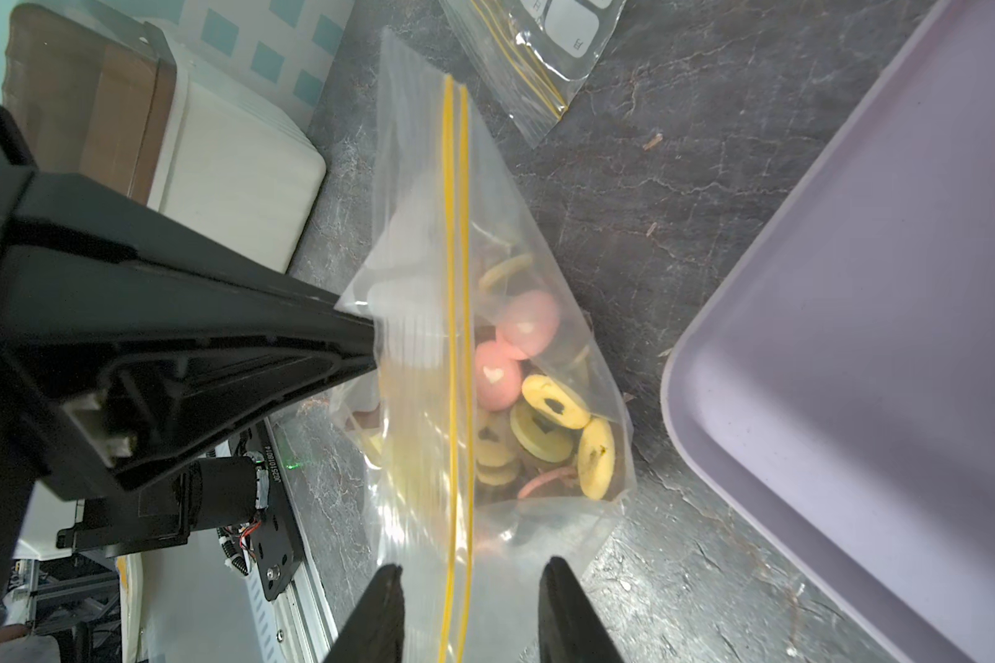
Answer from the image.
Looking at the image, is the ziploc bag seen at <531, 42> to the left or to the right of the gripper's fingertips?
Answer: right
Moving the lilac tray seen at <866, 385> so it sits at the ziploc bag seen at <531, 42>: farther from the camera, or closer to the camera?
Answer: farther
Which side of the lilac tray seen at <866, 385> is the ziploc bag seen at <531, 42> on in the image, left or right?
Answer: left
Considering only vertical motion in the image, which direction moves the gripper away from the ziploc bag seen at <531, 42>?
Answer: down
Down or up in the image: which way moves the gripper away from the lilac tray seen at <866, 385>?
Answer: down
